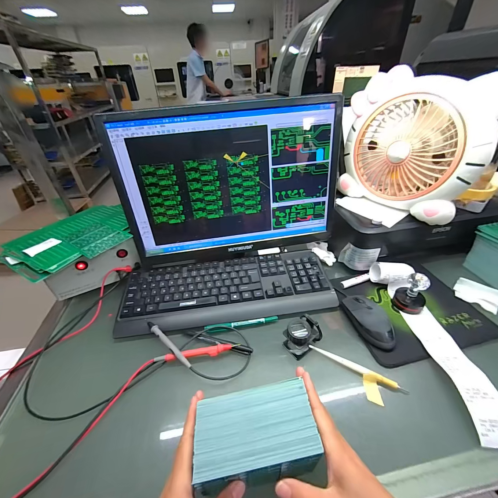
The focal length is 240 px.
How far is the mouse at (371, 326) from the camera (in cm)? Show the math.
Opposite edges: (353, 295), (390, 351)
Real size across the view ≈ 12.3 cm
Size in the image = √((390 − 353)² + (351 − 295)²) = 67 px
Distance = focal length × real size ÷ size in the image = 240 × 12.3 ÷ 67 = 44.1 cm
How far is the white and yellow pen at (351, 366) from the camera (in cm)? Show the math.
Opposite edges: (309, 347), (400, 389)
Real size across the view ≈ 16.1 cm
Size in the image = √((400 − 309)² + (389 − 347)²) = 100 px
Distance = focal length × real size ÷ size in the image = 240 × 16.1 ÷ 100 = 38.6 cm
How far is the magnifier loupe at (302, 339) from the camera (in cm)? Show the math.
Opposite edges: (288, 351), (317, 322)
Real size across the view ≈ 7.1 cm
Size in the image = √((317 − 288)² + (351 − 322)²) = 41 px
Distance = focal length × real size ÷ size in the image = 240 × 7.1 ÷ 41 = 41.6 cm
